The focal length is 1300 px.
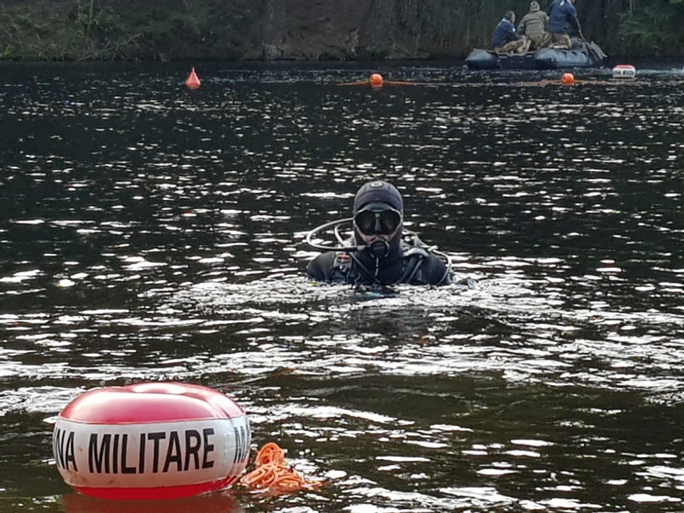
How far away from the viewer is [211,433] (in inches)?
317

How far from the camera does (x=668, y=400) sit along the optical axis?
1062 cm

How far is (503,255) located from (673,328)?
14.7 ft

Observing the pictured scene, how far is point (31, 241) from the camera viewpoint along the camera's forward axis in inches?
719

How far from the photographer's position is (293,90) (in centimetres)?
4947

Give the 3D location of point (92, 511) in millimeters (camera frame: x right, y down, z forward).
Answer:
(-1589, 1622, 8305)

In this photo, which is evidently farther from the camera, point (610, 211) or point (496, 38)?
point (496, 38)

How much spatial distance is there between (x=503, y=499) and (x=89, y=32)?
2547 inches

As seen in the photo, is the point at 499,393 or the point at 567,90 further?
the point at 567,90

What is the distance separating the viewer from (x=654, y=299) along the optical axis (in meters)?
14.5

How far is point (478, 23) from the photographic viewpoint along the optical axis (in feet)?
237

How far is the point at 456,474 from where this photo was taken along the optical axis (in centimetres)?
891

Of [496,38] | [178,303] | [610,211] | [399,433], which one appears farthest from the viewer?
[496,38]

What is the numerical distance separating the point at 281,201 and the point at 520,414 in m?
12.8

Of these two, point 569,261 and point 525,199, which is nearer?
point 569,261

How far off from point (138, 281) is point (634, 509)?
866 cm

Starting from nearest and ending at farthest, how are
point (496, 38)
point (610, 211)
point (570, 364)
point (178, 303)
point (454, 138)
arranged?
point (570, 364) → point (178, 303) → point (610, 211) → point (454, 138) → point (496, 38)

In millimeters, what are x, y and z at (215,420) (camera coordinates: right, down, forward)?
(-784, 1018, 8094)

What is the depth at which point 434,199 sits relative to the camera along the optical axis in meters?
22.9

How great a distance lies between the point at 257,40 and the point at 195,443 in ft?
218

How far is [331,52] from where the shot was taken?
73.4 metres

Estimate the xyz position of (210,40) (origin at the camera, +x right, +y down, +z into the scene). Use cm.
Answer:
(-735, -1202, 7262)

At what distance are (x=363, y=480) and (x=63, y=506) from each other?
1.98 meters
